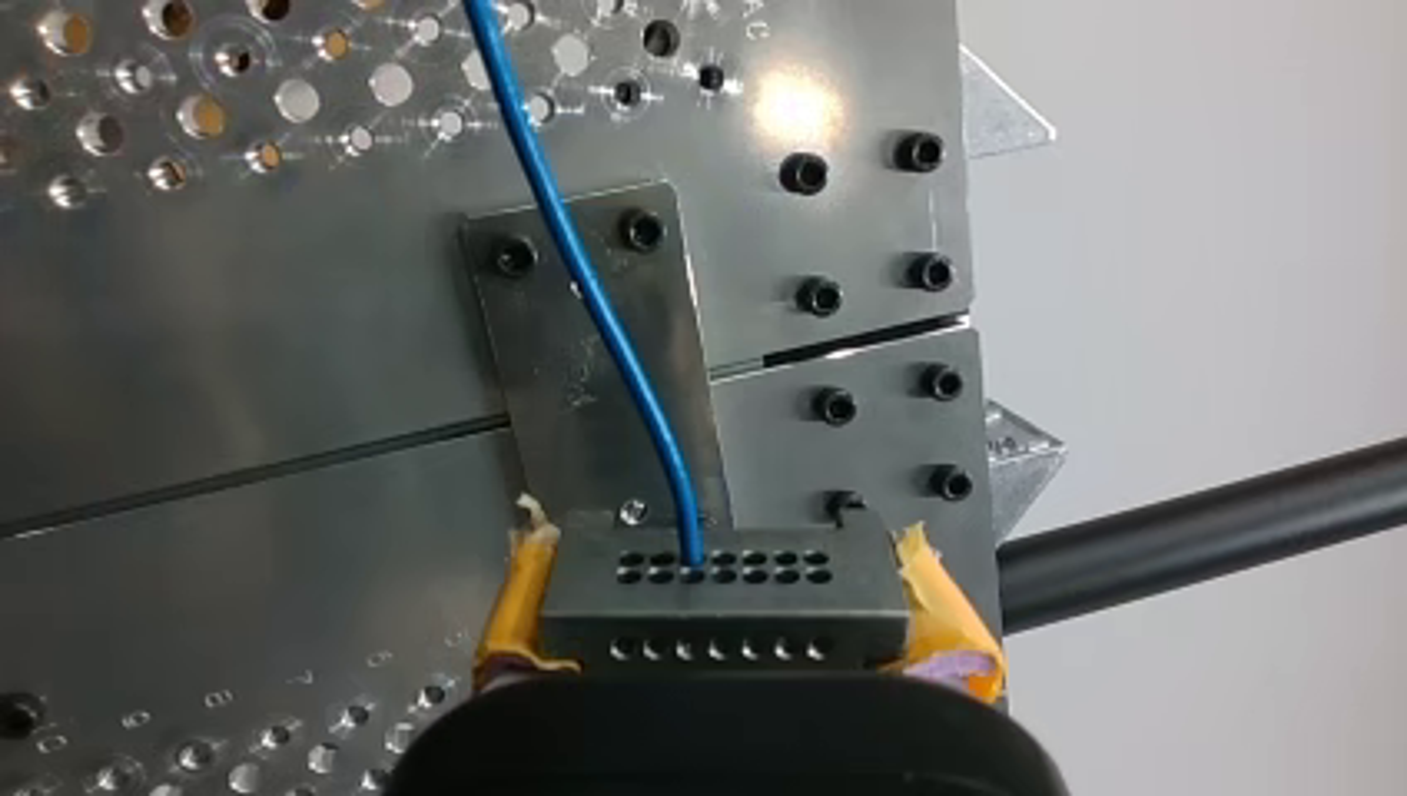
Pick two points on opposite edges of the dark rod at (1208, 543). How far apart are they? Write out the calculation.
Physical size ≈ 2.8 cm
Edge pixels: (1195, 495), (1217, 575)
Size in pixels = √((1217 - 1195)² + (575 - 495)²) = 83 px
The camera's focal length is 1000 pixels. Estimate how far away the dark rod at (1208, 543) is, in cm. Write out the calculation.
Depth = focal length · physical size / size in pixels = 1000 · 2.8 / 83 = 33.7 cm
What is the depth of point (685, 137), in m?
0.234
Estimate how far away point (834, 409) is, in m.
0.261
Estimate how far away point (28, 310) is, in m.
0.215
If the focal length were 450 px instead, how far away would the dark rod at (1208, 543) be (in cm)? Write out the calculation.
Depth = focal length · physical size / size in pixels = 450 · 2.8 / 83 = 15.2 cm
